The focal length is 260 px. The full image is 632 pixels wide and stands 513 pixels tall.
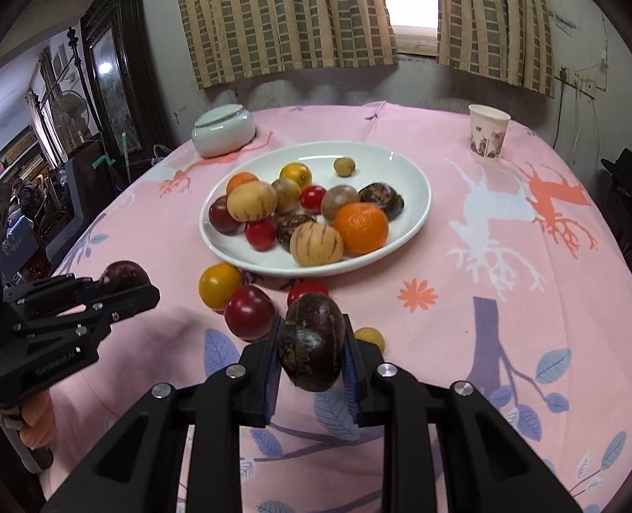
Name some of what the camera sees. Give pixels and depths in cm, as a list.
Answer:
- yellow tomato (219, 285): 19.6 cm
- dark red plum (249, 313): 17.3 cm

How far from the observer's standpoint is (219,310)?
20.2 centimetres

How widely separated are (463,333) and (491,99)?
1027 millimetres

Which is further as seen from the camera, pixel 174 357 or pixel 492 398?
pixel 174 357

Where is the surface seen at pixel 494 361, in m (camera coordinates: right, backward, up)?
(0.133, -0.144, -0.078)

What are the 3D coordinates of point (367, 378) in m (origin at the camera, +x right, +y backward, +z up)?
(0.017, -0.074, -0.039)

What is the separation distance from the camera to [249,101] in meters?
1.042

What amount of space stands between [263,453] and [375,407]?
11.8 cm

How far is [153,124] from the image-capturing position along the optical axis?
3.601ft

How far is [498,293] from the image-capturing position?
179 millimetres

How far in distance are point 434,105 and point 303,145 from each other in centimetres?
80.1

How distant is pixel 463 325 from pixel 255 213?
19.4cm

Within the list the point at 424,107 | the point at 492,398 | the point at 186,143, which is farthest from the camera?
the point at 424,107

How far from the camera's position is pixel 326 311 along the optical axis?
103mm

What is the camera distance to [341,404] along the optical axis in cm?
14.8

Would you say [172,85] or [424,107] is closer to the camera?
[424,107]

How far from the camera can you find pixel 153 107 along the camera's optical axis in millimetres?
1045

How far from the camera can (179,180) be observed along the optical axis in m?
0.412
